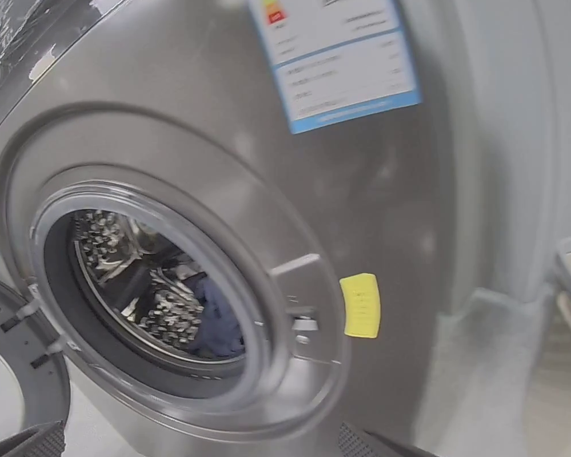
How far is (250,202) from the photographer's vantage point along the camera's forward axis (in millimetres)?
196

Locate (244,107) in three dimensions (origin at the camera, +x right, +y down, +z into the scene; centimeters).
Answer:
(-2.0, -6.9, 16.5)

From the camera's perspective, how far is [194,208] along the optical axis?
0.691 feet

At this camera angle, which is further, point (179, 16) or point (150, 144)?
point (150, 144)

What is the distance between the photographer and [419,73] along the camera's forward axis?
143 millimetres

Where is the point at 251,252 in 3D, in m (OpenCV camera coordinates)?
(-0.024, 0.017, 0.218)

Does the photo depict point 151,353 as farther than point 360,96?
Yes

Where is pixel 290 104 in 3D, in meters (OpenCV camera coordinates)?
(0.005, -0.067, 0.160)

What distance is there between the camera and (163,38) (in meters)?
0.151

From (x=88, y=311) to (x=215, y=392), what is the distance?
228 mm

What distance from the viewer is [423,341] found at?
20.9cm

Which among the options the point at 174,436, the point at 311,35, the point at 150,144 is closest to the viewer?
the point at 311,35

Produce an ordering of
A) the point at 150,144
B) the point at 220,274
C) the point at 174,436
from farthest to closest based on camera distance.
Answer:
1. the point at 174,436
2. the point at 220,274
3. the point at 150,144

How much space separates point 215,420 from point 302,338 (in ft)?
0.721

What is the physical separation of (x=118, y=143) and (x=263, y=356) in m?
0.218

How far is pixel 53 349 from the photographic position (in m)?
0.324

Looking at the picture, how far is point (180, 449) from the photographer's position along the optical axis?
1.418 feet

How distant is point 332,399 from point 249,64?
279 millimetres

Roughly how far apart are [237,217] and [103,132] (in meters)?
0.119

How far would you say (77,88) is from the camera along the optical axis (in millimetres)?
171

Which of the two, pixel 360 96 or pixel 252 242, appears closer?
pixel 360 96

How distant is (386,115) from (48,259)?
1.199ft

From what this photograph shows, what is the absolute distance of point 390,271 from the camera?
193 mm
